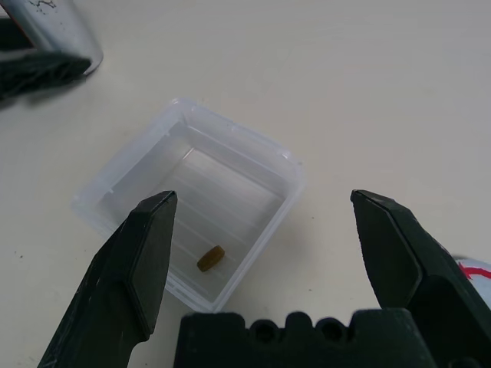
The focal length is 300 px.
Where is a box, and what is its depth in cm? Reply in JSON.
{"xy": [253, 172], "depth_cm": 24.3}
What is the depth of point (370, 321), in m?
0.062
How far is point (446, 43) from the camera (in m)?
0.295
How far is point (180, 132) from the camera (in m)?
0.244
